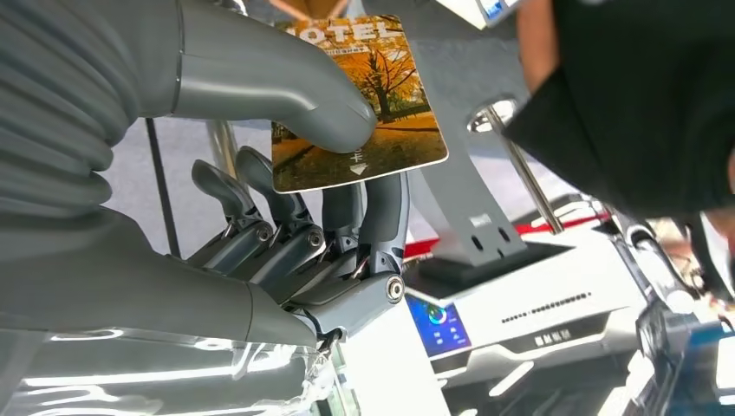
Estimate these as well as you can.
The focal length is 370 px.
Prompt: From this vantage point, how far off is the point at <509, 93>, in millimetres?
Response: approx. 2432 millimetres

